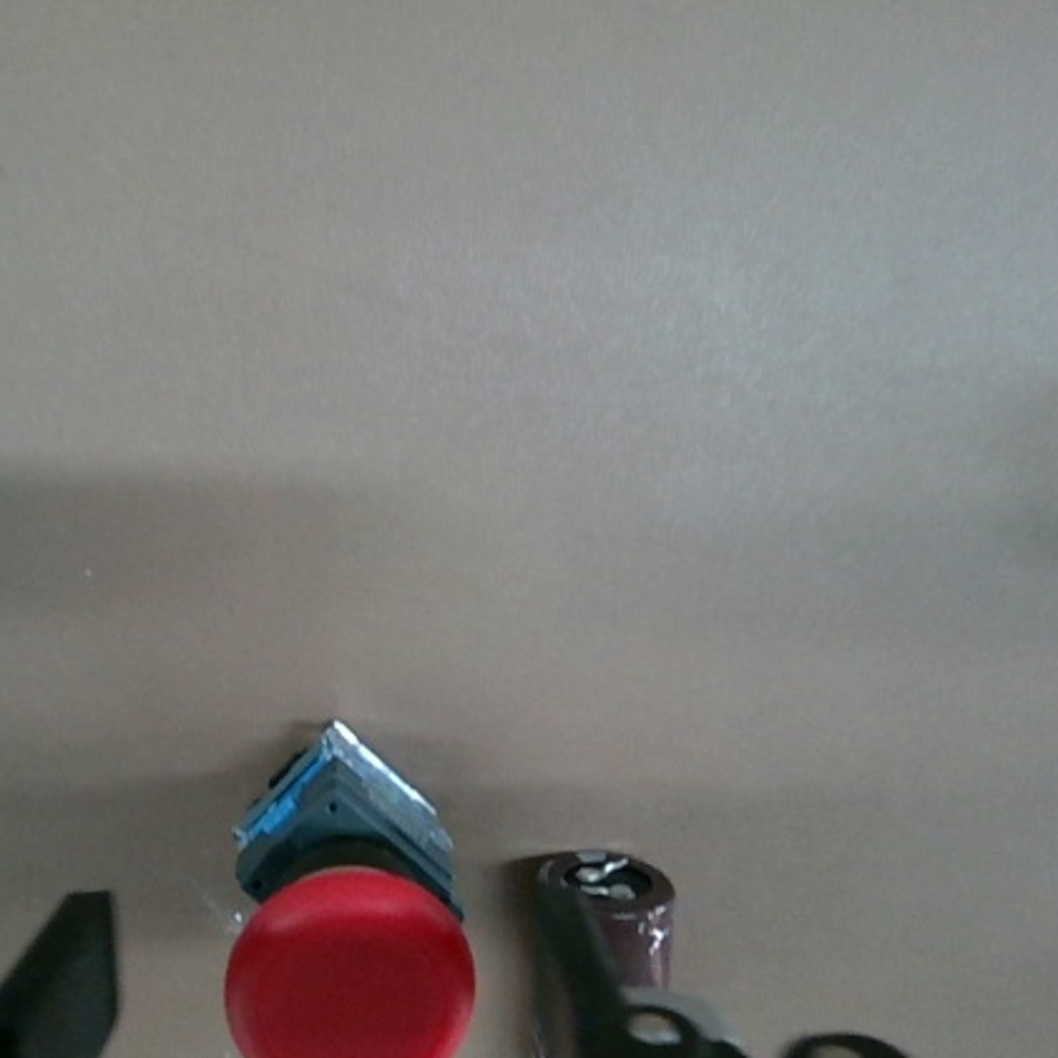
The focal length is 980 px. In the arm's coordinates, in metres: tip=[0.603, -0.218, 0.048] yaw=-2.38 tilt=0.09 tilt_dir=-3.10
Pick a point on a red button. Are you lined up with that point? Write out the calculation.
Red button: at (348, 993)
Spot straight below the gripper: (326, 932)
Gap right in the picture ≈ 0.004 m
Gap up in the picture ≈ 0.002 m
Picture right, in the arm's axes = (cos(yaw), sin(yaw)) = (cos(-2.38), sin(-2.38)) = (-0.724, -0.690)
Picture up, in the arm's axes = (-sin(yaw), cos(yaw)) = (0.690, -0.724)
Move = gap right · picture right + gap up · picture up = 0.004 · (-0.724, -0.690) + 0.002 · (0.690, -0.724) = (-0.002, -0.004) m
New position = tip + move = (0.603, -0.218) + (-0.002, -0.004) = (0.601, -0.222) m
Length of the move = √((-0.002)² + (-0.004)²) = 0.004 m
Lined up (within 0.02 m)? 0.004 < 0.02, so yes
